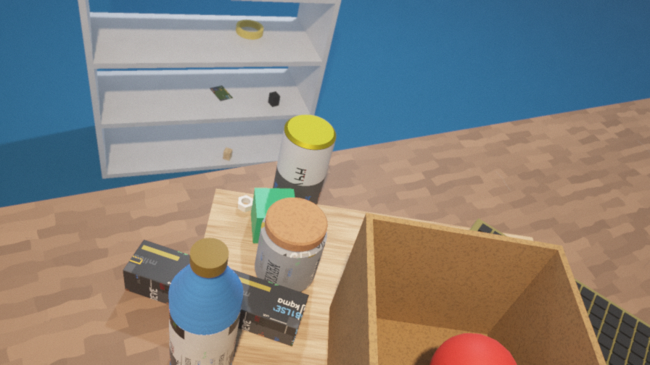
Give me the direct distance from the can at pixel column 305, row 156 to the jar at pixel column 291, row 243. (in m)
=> around 0.13m
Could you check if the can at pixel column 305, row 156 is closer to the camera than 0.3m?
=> no
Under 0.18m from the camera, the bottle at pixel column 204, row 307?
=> no
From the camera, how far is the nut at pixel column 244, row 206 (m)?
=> around 0.68m
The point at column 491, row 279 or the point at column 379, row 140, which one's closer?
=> the point at column 491, row 279
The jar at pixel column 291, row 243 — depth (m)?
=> around 0.54m
